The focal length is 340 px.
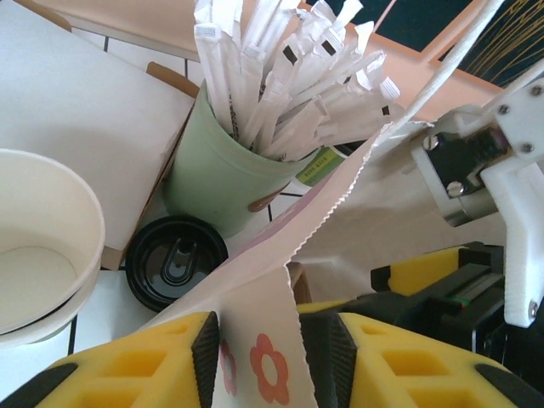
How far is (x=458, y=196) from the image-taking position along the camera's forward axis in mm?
125

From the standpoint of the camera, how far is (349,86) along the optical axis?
0.22 m

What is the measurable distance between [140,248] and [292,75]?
0.670ft

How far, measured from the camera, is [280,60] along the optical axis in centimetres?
18.5

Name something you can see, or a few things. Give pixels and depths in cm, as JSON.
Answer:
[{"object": "takeout coffee", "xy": [177, 259], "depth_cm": 31.7}, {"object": "stick-filled cup", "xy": [225, 174], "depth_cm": 26.6}]

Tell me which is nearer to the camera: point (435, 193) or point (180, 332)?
point (180, 332)

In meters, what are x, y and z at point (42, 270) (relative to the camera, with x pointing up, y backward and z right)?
(-0.046, -0.238, -0.163)

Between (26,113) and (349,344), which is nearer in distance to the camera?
(349,344)

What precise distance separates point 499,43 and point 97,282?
2.282ft

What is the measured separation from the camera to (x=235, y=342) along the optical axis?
0.306 ft

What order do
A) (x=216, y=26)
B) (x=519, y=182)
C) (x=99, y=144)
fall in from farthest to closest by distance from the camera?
(x=99, y=144), (x=216, y=26), (x=519, y=182)

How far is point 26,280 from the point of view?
9.12 inches

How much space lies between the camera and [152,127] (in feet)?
1.11

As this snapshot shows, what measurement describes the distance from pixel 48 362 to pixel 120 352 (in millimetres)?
253

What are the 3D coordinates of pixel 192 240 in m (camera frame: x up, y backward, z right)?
(-0.034, -0.329, -0.076)

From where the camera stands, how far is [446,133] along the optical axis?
0.12m

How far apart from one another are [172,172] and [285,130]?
0.15m

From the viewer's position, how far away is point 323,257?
336 mm
